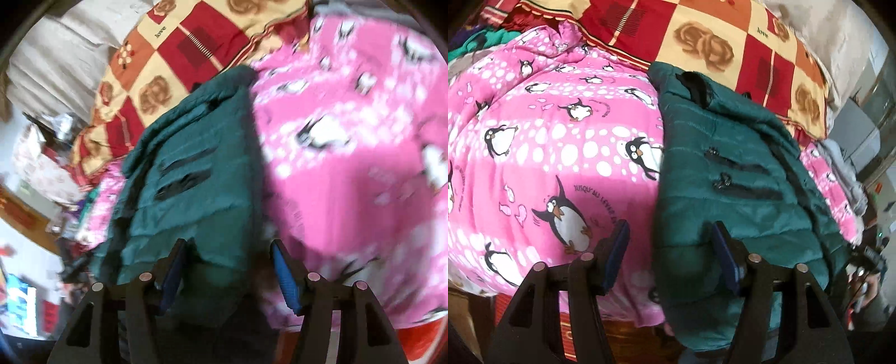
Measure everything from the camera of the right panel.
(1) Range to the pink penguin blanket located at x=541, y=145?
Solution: ~13.1 centimetres.
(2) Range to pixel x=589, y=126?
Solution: ~16.4 centimetres.
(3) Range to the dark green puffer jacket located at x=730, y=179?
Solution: ~17.3 centimetres.
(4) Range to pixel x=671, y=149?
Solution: ~17.5 centimetres.
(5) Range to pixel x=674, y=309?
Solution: ~8.4 centimetres.
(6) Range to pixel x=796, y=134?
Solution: ~56.5 centimetres.
